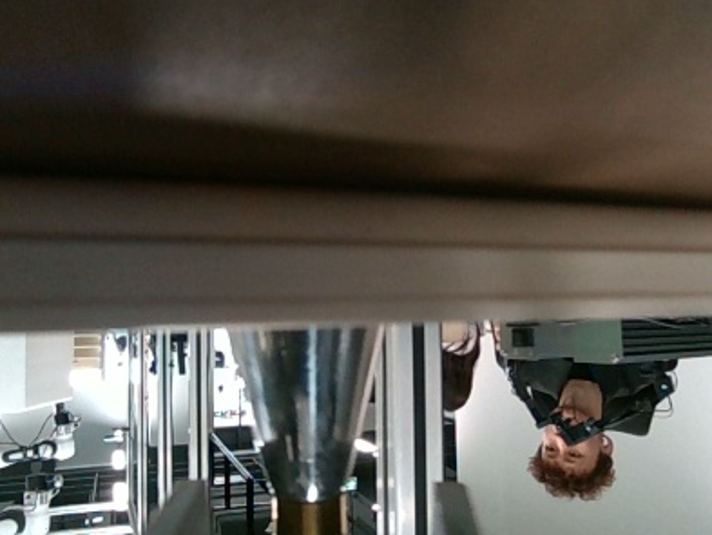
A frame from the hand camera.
In camera coordinates, point (296,427) has a depth of 5.7 inches.
In camera coordinates, point (319,242) has a depth of 4.4 inches.
In camera coordinates, point (67,95) has a depth of 3.3 inches.
In camera coordinates, point (192,57) has a depth of 3.1 inches.
